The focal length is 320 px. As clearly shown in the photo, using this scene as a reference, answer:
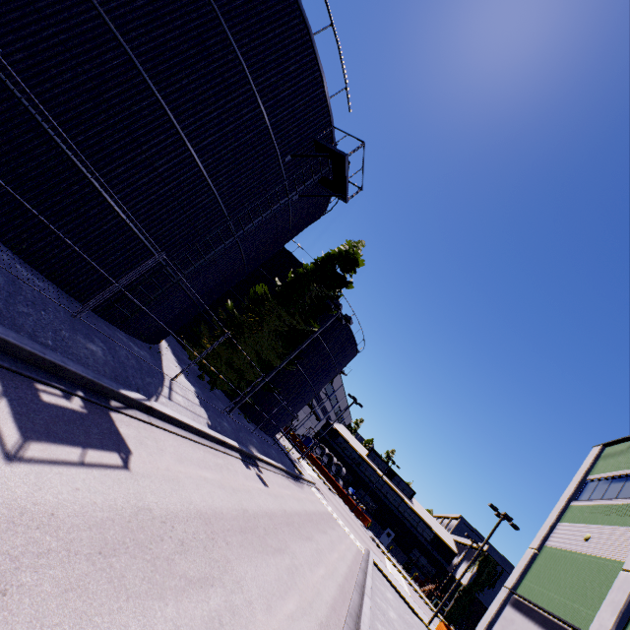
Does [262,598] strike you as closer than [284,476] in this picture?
Yes

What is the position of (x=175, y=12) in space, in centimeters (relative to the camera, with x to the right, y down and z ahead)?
(-414, -899, 936)

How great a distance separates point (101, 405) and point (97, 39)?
9.78 meters

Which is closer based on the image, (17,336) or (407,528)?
(17,336)

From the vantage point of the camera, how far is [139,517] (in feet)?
16.7

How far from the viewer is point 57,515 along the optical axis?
3830mm

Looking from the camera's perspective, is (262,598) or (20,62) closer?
(262,598)

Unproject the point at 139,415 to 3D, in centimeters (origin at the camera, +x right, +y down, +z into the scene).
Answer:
(-444, 255, 795)

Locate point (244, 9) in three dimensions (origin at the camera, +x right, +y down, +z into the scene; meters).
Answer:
(-2.28, -9.91, 10.21)

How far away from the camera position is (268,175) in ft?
42.7

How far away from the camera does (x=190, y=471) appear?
27.1ft

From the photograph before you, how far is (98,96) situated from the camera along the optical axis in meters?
8.91

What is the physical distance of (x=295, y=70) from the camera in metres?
11.7

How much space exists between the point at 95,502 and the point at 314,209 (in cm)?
1567

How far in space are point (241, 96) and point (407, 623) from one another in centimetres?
2790

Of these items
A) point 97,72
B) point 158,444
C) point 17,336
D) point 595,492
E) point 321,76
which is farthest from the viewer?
point 595,492

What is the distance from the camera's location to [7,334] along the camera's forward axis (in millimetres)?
5258

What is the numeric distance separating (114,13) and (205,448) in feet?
43.4

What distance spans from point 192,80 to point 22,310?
833 cm

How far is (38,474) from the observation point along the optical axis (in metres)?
4.05

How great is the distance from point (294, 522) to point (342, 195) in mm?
14738

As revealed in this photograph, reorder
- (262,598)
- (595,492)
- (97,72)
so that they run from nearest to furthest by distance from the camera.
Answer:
1. (262,598)
2. (97,72)
3. (595,492)

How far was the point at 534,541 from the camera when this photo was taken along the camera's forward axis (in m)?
17.6
